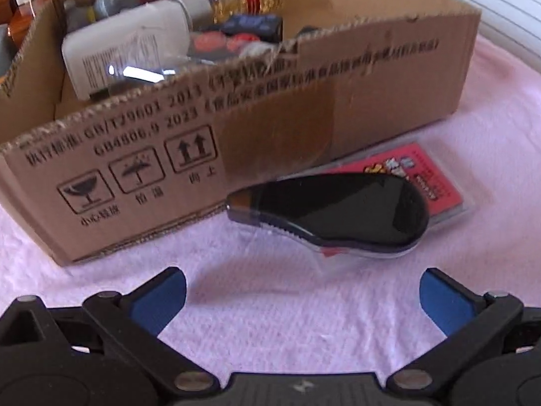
Which appears later when sweeping across the photo from left to right, the white bottle @ (122,53) or the black teardrop-shaped correction tape? -> The black teardrop-shaped correction tape
To get the white bottle @ (122,53) sliding toward the black teardrop-shaped correction tape, which side of it do I hit, right or left, camera view? -> Left
